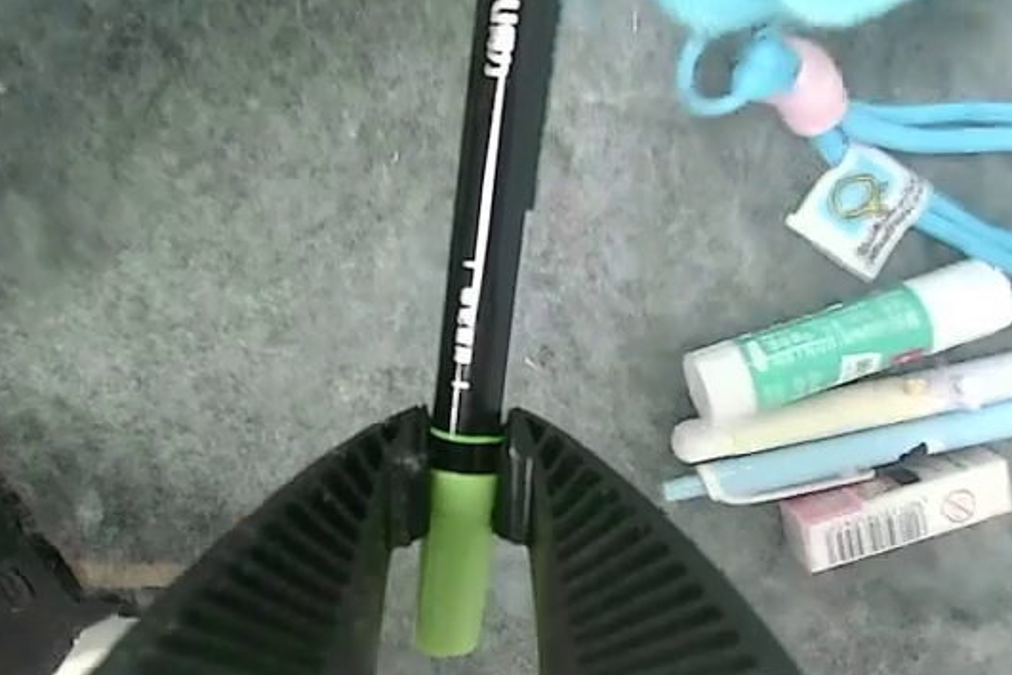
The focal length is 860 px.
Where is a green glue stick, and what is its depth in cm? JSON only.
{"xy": [961, 302], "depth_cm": 21.9}
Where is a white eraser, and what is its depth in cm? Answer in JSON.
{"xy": [929, 496], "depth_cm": 23.7}
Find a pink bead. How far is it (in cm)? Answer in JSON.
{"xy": [814, 105], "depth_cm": 21.8}
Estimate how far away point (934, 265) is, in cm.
23.3
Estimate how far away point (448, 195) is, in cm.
21.7
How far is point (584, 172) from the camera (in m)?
0.220
